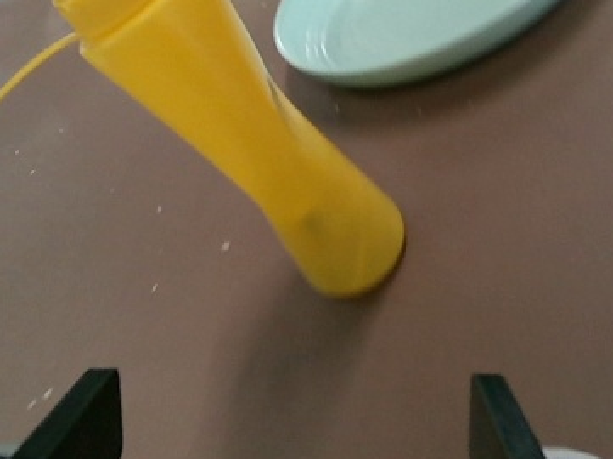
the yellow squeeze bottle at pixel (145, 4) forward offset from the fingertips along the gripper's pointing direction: 21 millimetres
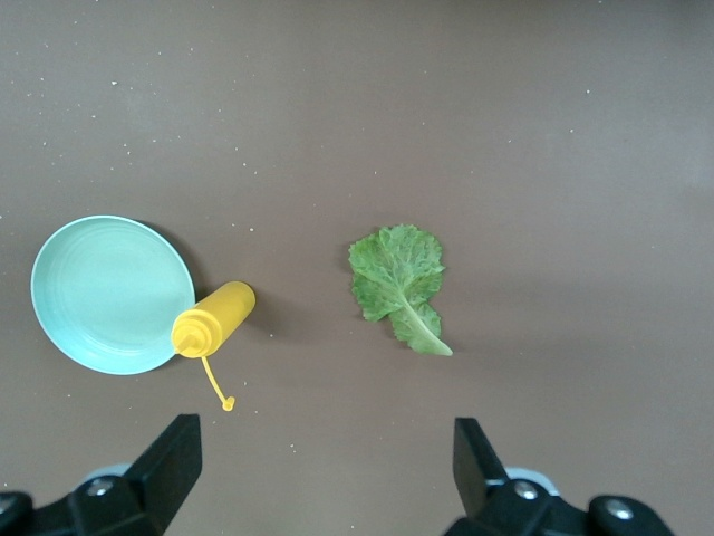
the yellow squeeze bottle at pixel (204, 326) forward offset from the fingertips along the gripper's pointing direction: 229 millimetres
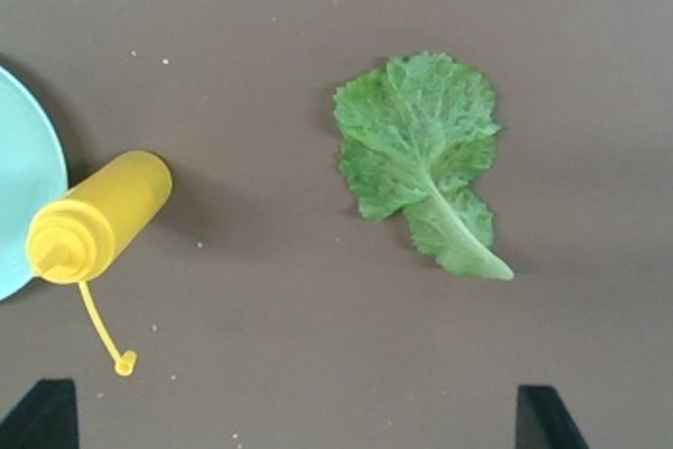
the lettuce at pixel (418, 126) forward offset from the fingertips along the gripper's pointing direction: 357 millimetres
